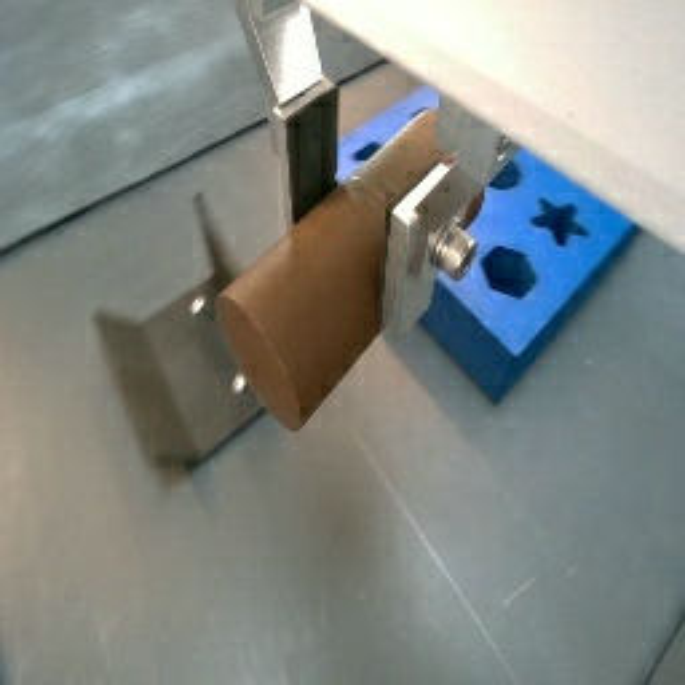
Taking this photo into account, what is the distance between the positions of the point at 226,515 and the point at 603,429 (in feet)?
0.934

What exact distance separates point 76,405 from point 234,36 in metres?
0.360

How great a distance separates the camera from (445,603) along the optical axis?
0.859 ft

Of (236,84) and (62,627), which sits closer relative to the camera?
(62,627)

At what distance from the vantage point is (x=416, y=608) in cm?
26.0

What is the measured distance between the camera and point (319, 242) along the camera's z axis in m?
0.125

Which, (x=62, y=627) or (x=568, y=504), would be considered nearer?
(x=62, y=627)

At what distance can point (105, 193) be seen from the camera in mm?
440

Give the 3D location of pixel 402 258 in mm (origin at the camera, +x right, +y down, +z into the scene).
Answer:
(18, -17, 111)

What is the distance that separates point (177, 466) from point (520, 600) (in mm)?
243

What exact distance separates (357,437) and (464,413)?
8.5cm

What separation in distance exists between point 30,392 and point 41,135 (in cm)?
20.9

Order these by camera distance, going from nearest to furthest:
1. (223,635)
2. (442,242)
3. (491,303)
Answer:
(442,242), (223,635), (491,303)

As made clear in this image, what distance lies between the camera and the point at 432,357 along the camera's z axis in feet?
1.145

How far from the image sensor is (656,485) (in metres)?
0.295

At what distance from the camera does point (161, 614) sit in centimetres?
26.1

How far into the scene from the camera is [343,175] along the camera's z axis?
380 mm

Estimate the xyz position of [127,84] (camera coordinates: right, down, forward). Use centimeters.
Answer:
(-22.4, -20.9, 44.7)

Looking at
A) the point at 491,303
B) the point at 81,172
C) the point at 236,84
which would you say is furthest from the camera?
the point at 236,84

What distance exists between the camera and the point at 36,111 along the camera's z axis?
1.360ft

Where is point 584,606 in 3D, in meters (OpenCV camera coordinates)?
(0.157, 0.124, 0.259)

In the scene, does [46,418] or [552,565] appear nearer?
[552,565]

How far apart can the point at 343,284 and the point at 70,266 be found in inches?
15.05
